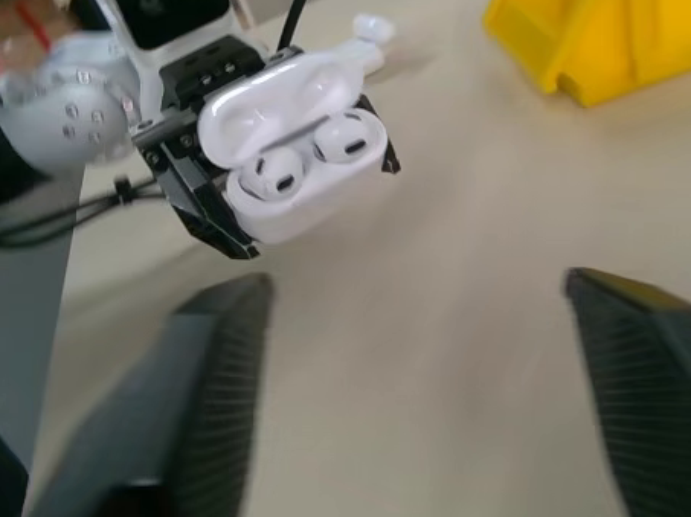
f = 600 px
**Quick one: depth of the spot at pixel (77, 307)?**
Somewhere near 36.7 centimeters.

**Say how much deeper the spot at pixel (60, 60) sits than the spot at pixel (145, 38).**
Around 7.9 centimeters, I think.

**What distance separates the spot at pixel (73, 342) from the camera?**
Roughly 34.0 centimeters.

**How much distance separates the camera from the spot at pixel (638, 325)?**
The spot at pixel (638, 325) sits about 7.5 centimeters away.

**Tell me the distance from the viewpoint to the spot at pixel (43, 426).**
About 29.3 centimeters from the camera.

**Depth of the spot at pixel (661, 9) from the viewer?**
I'd estimate 29.6 centimeters.

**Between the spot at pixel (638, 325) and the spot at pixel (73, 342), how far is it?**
Estimated: 32.6 centimeters.

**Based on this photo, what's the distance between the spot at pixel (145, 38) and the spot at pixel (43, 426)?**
Roughly 18.4 centimeters in a straight line.

